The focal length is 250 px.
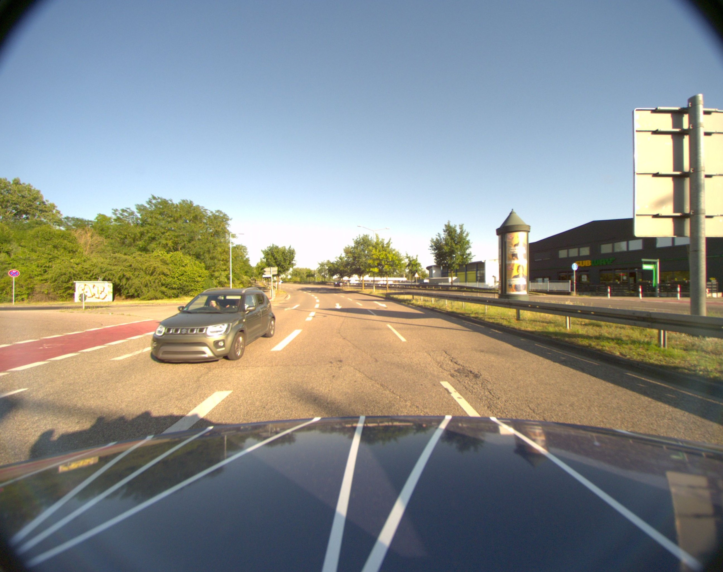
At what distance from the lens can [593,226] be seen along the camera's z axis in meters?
29.4

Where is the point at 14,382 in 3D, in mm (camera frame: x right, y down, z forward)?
(-6561, 1761, 4776)

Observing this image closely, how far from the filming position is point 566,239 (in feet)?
106

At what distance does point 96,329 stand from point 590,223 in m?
43.2

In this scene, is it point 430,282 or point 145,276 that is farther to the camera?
point 430,282

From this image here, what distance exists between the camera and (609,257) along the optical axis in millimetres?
28126

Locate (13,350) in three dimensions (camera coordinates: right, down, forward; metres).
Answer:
(-9.77, 1.70, 7.10)

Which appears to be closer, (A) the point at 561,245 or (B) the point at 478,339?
(B) the point at 478,339

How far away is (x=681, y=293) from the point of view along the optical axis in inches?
829

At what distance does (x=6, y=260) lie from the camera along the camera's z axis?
25.3 metres

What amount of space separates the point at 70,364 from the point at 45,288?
102 ft

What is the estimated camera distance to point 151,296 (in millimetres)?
27426

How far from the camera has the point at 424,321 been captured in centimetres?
1120

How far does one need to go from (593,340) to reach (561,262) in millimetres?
33717

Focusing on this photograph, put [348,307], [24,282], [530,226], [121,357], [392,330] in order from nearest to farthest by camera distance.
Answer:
[121,357] → [392,330] → [530,226] → [348,307] → [24,282]

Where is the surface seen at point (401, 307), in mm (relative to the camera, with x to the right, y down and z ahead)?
(2556, 1252, 16972)

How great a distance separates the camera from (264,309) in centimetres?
781

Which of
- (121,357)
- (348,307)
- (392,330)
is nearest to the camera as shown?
(121,357)

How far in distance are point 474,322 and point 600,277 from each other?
3012cm

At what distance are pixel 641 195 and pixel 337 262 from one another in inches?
1992

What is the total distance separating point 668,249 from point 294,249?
43.7m

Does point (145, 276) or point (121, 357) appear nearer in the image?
point (121, 357)

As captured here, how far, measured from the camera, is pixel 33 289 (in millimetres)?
25029
